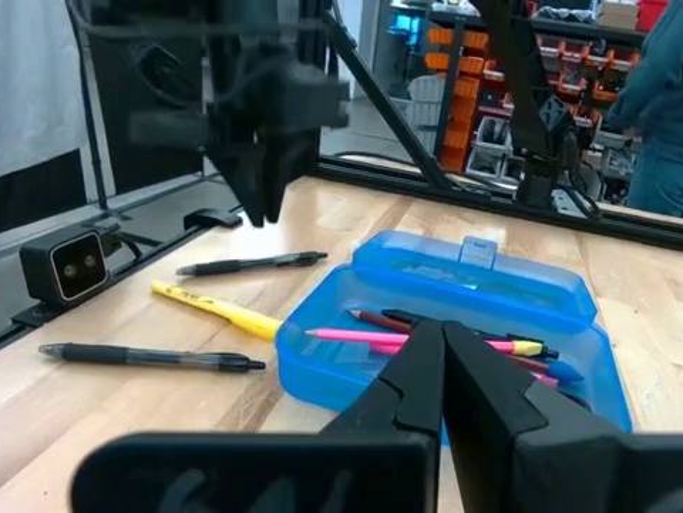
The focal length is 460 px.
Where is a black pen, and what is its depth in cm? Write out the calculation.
Pixel: (231, 362)
Edge pixels: (38, 350), (264, 364)
Span in the image = √((264 - 38)² + (364 - 350)²) = 226 px
True span ≈ 14.7 cm
Depth = focal length · true span / span in the image = 460 · 14.7 / 226 = 29.9 cm
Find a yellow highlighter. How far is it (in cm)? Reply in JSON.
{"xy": [246, 319], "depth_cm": 35.5}
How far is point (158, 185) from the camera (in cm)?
291.9
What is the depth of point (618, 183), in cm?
208.7
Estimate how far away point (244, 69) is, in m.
0.32
